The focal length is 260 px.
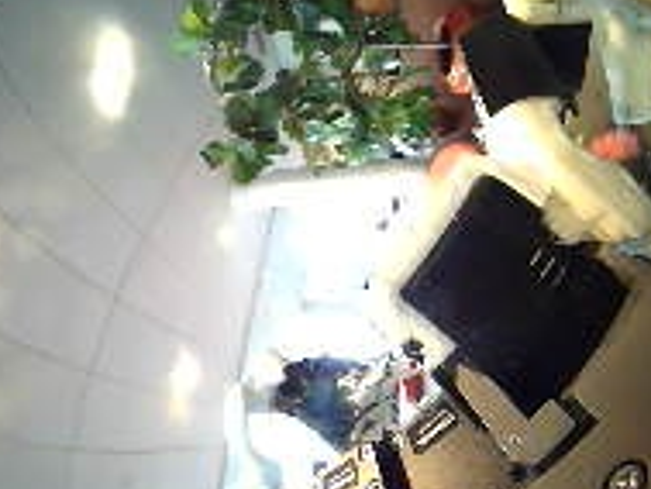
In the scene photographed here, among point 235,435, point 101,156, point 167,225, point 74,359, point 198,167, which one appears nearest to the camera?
point 235,435

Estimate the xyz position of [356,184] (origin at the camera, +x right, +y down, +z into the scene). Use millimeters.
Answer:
(396, -758, 3236)

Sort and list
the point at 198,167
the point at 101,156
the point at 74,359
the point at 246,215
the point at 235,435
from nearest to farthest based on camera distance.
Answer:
the point at 235,435 → the point at 74,359 → the point at 101,156 → the point at 198,167 → the point at 246,215

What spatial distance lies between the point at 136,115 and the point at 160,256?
4.602 ft

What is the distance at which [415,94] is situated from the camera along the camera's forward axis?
3.391 ft

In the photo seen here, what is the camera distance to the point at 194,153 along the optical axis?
2815 millimetres

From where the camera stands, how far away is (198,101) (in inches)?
114.93

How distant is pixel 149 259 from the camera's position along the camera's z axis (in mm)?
2023

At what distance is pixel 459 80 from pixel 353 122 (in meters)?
1.053

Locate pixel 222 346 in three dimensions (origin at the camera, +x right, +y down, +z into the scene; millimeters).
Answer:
(-1258, 1253, 2898)

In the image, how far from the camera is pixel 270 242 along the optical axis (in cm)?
457.4

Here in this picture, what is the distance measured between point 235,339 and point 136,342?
63.92 inches

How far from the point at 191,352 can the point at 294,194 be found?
2.317 meters

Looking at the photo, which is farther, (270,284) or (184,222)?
(270,284)

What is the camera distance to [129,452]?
131.1 centimetres

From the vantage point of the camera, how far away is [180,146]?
258.5 cm

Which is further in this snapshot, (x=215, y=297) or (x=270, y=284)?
(x=270, y=284)

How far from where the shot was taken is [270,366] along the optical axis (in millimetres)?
445

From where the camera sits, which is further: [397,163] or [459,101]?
[397,163]

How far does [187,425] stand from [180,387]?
434 mm

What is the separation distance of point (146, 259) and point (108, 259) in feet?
1.313

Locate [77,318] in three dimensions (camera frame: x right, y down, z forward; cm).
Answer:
(-167.2, 49.3, 124.2)

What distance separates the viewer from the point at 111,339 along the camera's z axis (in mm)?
1492
